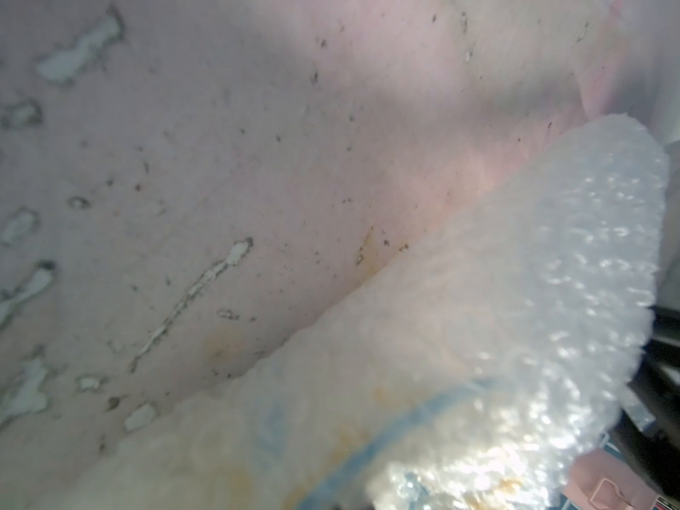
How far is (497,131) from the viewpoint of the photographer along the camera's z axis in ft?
0.41

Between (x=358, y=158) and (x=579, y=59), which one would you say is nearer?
(x=358, y=158)

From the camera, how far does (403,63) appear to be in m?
0.09

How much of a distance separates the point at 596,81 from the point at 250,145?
18.9cm

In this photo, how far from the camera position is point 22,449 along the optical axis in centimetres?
5.6

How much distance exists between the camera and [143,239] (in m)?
0.06

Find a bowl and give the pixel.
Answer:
(399, 423)

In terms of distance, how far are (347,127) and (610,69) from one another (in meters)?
0.18

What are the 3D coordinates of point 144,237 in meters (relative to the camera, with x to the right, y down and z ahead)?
(-0.044, -0.004, 0.060)

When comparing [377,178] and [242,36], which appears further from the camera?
[377,178]

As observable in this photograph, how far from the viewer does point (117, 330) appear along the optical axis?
2.45 inches

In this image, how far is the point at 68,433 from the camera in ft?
0.20

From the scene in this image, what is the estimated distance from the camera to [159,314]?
0.07 meters

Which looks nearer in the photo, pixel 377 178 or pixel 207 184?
pixel 207 184

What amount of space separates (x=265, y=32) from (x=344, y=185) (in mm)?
40

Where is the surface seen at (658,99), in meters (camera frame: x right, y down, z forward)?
(0.229, -0.105, 0.232)

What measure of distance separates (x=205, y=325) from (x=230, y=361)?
0.047ft

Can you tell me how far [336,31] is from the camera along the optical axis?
0.07 metres
